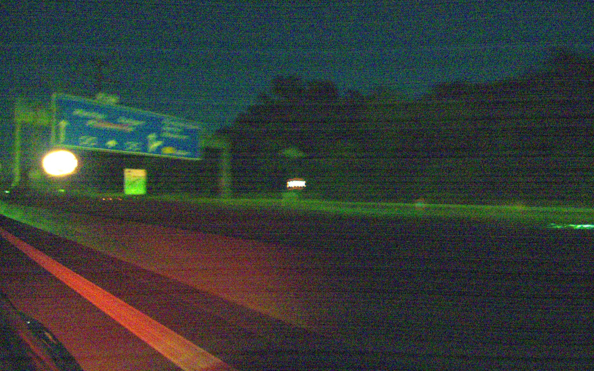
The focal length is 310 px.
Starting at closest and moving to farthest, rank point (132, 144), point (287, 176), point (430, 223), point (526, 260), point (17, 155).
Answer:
point (526, 260) → point (430, 223) → point (17, 155) → point (132, 144) → point (287, 176)

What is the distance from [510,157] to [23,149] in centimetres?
3673

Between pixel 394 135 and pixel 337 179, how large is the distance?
21.7 ft

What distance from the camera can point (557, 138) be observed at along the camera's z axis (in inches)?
962

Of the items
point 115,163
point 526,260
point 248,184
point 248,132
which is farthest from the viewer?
point 115,163

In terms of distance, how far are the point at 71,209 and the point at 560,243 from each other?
12.4m

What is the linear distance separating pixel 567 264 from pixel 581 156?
22.8 metres

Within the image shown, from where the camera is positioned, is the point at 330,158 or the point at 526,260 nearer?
the point at 526,260

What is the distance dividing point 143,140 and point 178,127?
4.29 metres

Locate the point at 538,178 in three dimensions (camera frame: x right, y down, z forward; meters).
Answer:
(16.41, -0.38, 20.60)

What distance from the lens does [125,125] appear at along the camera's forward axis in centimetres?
3012

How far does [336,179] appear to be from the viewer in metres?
29.5

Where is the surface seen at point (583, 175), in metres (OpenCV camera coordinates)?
(17.96, -0.55, 19.04)

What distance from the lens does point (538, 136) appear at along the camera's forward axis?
74.5 ft

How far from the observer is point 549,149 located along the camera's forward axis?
21594mm

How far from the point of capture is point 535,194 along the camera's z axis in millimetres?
19742

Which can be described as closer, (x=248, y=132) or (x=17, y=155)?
(x=17, y=155)

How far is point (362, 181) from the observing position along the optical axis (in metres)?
28.6

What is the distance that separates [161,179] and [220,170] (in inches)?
626

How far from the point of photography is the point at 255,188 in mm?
36449

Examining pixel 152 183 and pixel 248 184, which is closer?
pixel 248 184

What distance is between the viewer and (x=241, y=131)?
5218 centimetres

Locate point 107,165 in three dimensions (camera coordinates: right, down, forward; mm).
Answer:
(-43724, -4368, 73139)
